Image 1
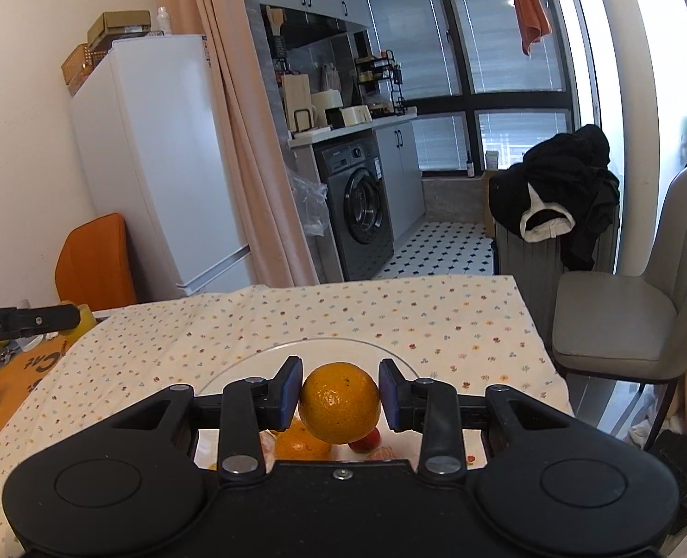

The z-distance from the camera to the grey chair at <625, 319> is 0.674 m.
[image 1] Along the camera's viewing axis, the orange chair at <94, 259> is 1.036 m out.
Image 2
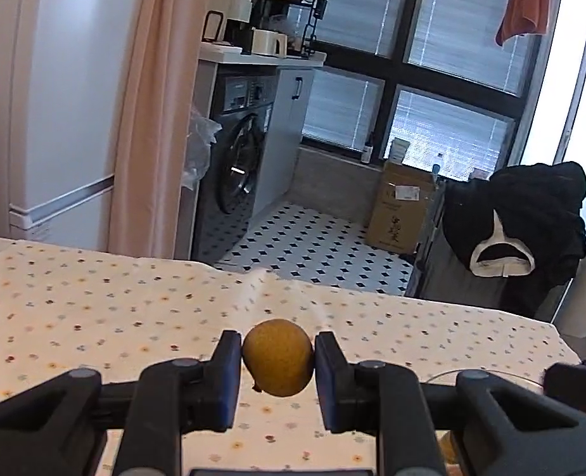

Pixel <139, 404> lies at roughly 0.080 m from the camera.
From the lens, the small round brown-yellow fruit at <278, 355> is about 0.129 m away.
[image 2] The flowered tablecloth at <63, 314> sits 0.384 m from the camera.
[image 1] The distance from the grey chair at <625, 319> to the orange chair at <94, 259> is 1.702 m.
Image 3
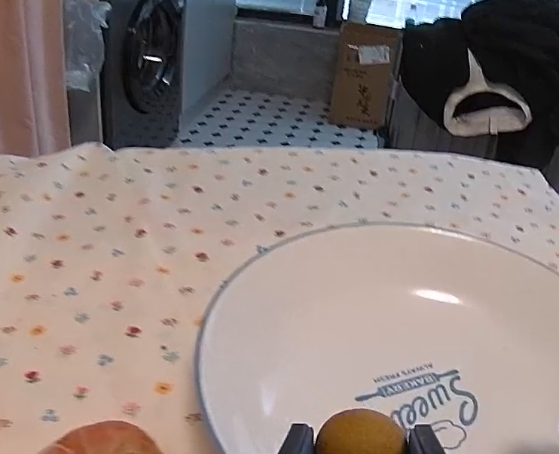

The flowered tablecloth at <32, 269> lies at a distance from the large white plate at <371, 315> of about 0.196 m.
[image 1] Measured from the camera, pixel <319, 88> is 2.229 m away.
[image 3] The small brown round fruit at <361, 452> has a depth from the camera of 0.130 m.
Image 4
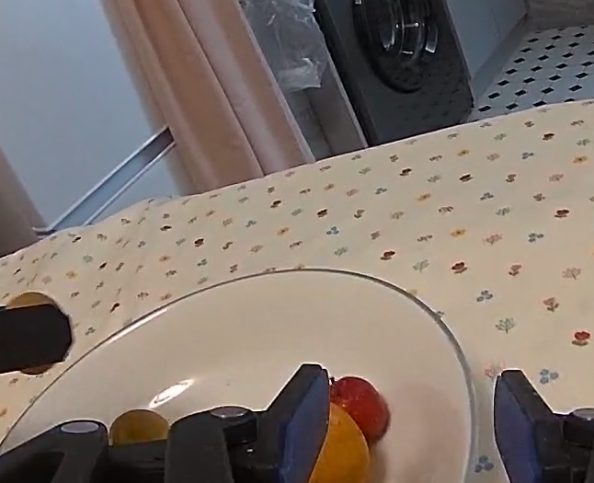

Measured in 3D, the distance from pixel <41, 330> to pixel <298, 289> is 0.114 m.
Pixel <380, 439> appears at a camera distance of 0.227 m.
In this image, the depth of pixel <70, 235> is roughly 0.549 m.
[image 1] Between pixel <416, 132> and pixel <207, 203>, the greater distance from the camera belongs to pixel <416, 132>.
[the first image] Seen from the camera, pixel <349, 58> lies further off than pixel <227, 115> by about 1.294 m.
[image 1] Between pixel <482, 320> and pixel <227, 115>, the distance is 1.112 m.
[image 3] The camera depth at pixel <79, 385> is 0.238 m.
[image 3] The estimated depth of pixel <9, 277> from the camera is 0.300 m.
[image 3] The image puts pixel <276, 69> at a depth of 2.695 m.
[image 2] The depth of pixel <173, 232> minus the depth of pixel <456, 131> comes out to -1.285 m.
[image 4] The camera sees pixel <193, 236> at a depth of 0.453 m.
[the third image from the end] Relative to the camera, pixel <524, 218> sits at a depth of 1.132 m.
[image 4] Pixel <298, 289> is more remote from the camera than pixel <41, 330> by 0.081 m.
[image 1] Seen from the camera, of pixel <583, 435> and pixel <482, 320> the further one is pixel <482, 320>.
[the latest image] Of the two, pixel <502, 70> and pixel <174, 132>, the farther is pixel <502, 70>.
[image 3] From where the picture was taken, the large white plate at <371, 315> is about 0.274 m away.
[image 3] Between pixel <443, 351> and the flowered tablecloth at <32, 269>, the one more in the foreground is pixel <443, 351>.
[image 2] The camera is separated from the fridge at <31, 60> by 0.733 m.
